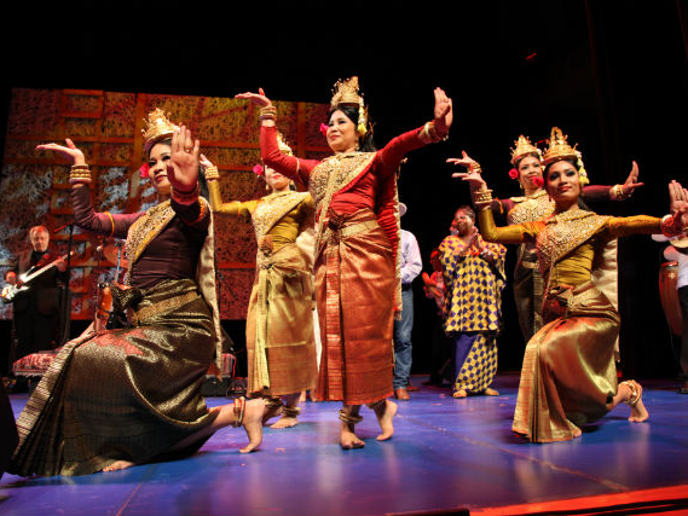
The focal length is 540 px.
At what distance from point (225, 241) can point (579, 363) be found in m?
5.48

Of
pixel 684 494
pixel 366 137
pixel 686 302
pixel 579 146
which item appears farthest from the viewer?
pixel 579 146

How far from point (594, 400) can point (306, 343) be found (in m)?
1.69

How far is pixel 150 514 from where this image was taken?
1.53 meters

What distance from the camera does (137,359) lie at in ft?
6.91

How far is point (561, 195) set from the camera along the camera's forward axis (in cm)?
323

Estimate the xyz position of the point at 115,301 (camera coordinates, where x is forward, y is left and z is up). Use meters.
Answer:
(2.30, 0.98, -0.19)

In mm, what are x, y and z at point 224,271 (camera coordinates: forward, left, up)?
(7384, 1635, -181)

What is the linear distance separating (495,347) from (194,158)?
399 cm

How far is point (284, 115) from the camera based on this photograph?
780 cm

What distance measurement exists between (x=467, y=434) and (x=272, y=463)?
1.16 meters

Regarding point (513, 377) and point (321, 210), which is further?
point (513, 377)

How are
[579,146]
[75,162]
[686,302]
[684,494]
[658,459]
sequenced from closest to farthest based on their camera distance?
[684,494]
[658,459]
[75,162]
[686,302]
[579,146]

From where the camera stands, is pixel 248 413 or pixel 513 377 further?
pixel 513 377

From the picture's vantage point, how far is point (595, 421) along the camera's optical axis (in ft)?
9.62

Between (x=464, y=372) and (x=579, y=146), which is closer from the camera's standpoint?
(x=464, y=372)

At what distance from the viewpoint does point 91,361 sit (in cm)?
209

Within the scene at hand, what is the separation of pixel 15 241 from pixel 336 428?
5.76m

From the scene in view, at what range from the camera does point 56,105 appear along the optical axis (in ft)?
23.9

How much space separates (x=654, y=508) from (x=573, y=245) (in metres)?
1.67

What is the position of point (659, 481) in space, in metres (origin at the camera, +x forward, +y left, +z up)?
(1.80, -1.03, -0.73)

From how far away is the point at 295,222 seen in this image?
3725 millimetres

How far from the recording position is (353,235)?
2.70m
